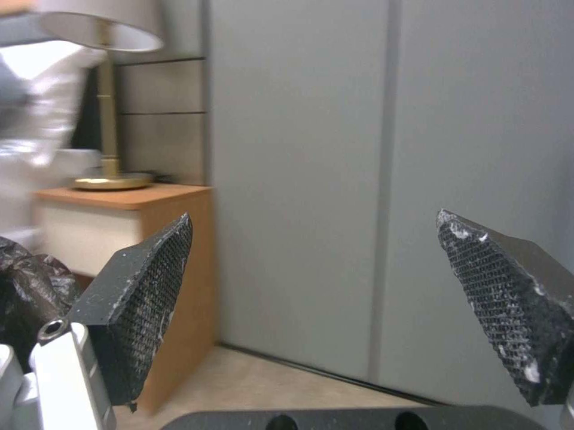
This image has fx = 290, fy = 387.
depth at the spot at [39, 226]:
0.733 meters
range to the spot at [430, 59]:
0.712 meters
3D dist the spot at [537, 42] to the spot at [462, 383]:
0.707 meters
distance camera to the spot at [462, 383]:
0.857 meters
